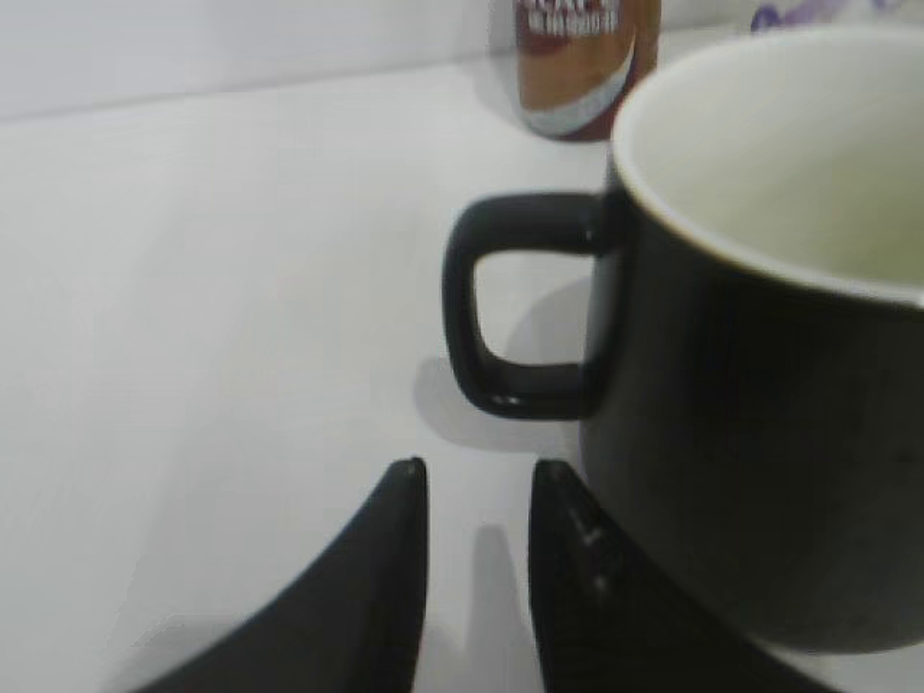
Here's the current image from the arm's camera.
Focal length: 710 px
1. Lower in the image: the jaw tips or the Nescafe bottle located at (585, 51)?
the jaw tips
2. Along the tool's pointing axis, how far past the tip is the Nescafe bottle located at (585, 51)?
7.1 inches
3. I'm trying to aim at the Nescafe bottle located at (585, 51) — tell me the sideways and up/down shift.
right 1.6 inches, up 2.8 inches
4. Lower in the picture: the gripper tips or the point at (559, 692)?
the point at (559, 692)
